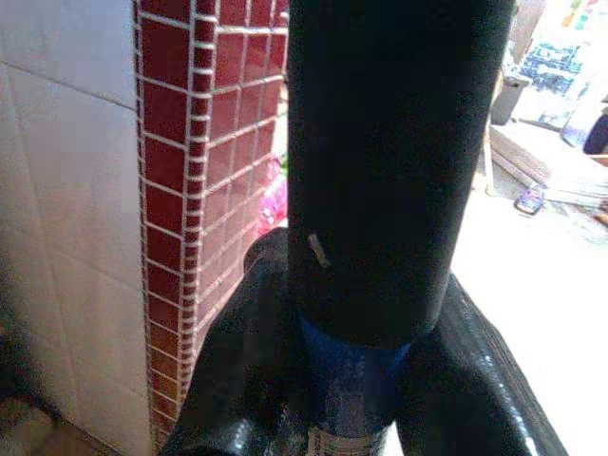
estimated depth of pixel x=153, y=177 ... 35.4 cm
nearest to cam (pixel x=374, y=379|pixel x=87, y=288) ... Pixel x=374, y=379
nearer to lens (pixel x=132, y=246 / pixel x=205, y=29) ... Pixel x=205, y=29
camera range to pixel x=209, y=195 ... 36.5 cm
